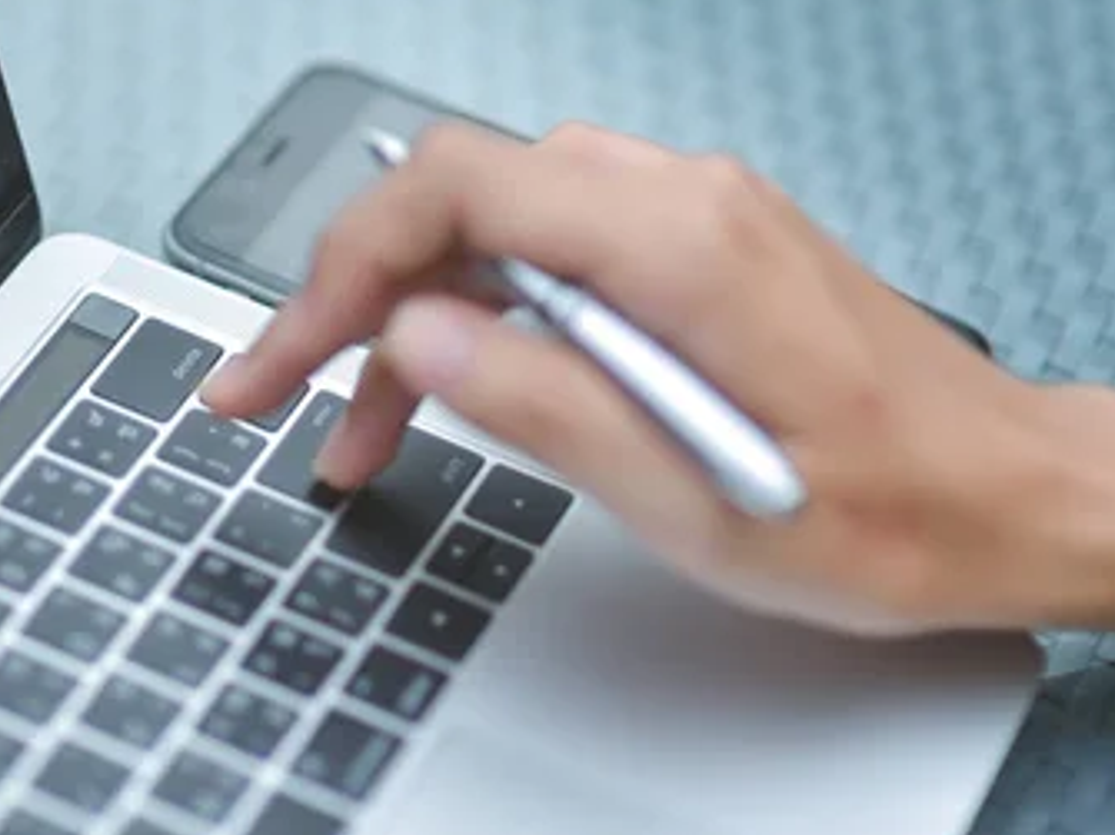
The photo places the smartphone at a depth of 53 centimetres.
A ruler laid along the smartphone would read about 13 centimetres.
